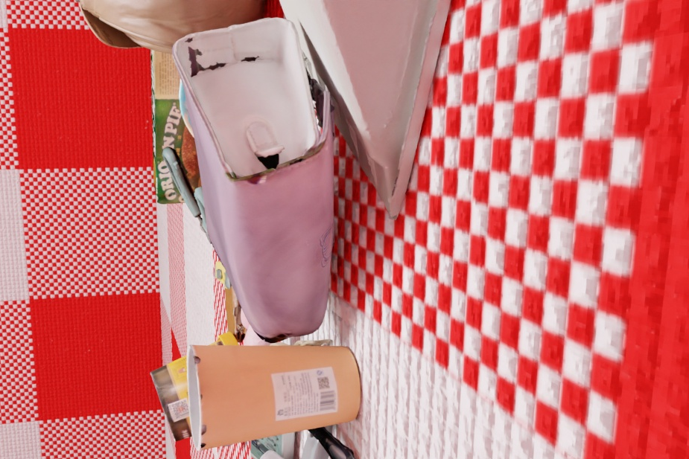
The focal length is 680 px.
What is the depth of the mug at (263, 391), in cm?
51.8
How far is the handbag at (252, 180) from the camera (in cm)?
49.3
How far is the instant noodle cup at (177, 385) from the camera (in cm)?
86.6
